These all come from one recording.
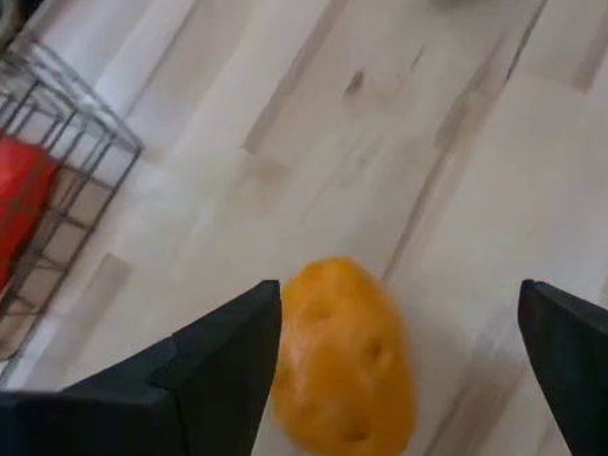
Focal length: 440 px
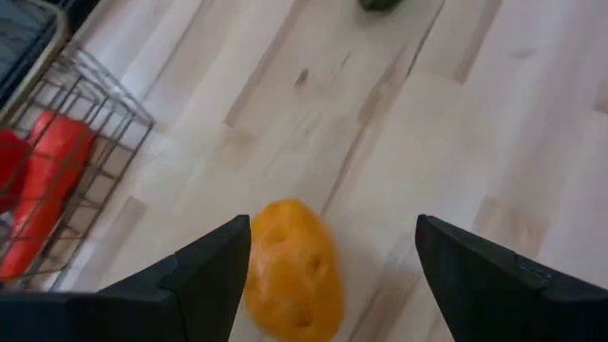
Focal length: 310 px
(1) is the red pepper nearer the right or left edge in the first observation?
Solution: Left.
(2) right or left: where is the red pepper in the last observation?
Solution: Left.
